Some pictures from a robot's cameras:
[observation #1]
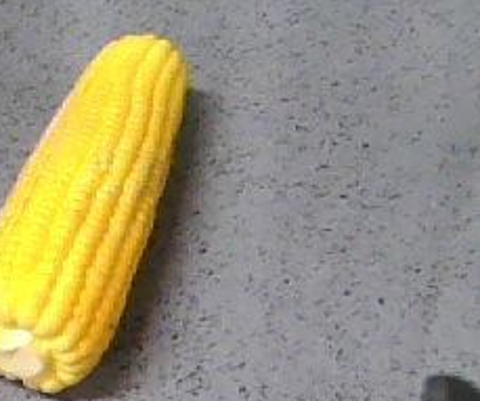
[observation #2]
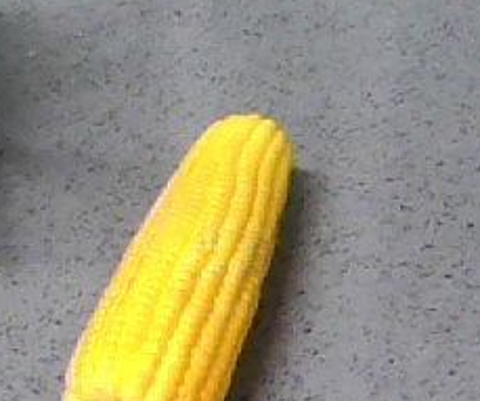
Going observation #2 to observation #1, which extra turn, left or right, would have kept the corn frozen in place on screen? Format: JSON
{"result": "left"}
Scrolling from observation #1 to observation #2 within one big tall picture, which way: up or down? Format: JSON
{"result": "up"}
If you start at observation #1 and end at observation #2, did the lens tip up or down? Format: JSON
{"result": "up"}
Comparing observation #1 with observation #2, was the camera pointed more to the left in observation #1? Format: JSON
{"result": "no"}
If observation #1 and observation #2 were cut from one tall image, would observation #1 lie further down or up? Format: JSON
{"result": "down"}
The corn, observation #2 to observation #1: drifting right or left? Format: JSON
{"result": "left"}
